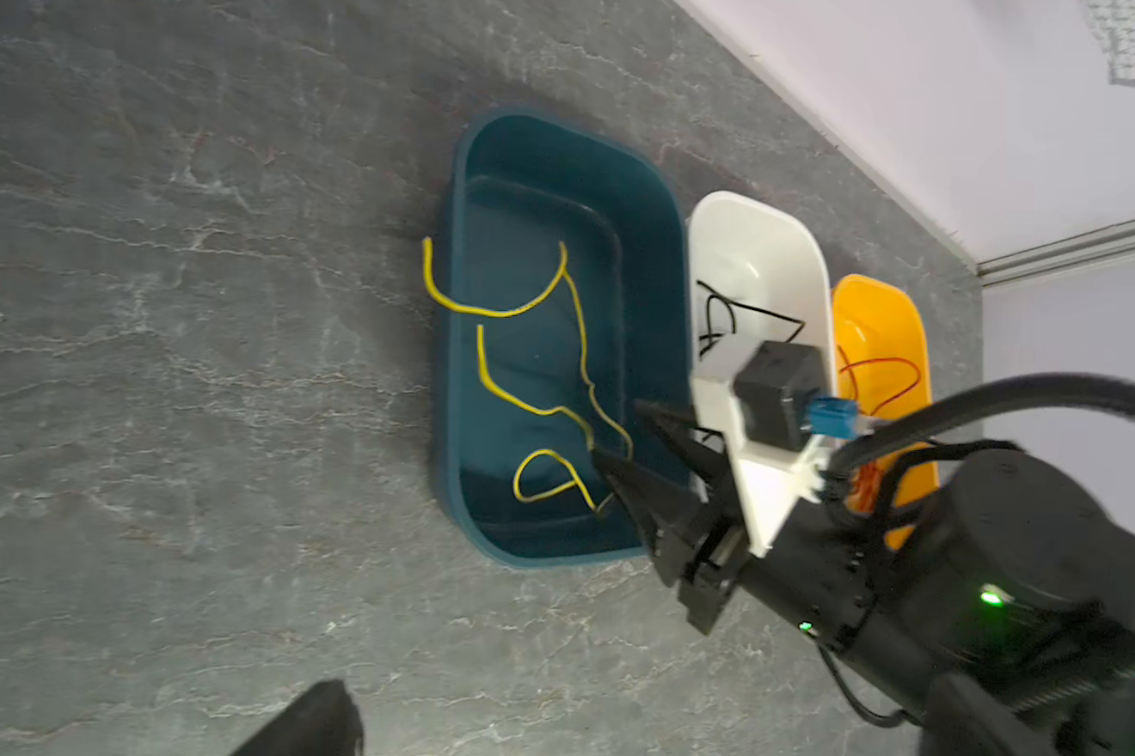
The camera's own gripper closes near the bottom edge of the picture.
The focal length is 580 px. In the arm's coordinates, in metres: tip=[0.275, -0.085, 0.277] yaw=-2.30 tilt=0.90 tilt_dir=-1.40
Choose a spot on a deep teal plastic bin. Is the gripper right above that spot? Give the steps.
Deep teal plastic bin: at (543, 185)
Going straight down, the gripper lands at: (308, 580)
Error right in the image ~ 0.121 m
Error up in the image ~ 0.240 m
Image right, in the arm's axes = (cos(yaw), sin(yaw)) = (cos(-2.30), sin(-2.30)) = (-0.666, -0.746)
Image up, in the arm's axes = (-sin(yaw), cos(yaw)) = (0.746, -0.666)
Move = error right * image right + error up * image up = 0.121 * (-0.666, -0.746) + 0.240 * (0.746, -0.666) = (0.098, -0.250) m
New position = tip + move = (0.275, -0.085) + (0.098, -0.250) = (0.373, -0.335) m
Length of the move = sqrt(0.098**2 + (-0.250)**2) = 0.269 m
Lined up (within 0.02 m)? 0.269 >= 0.02, so no
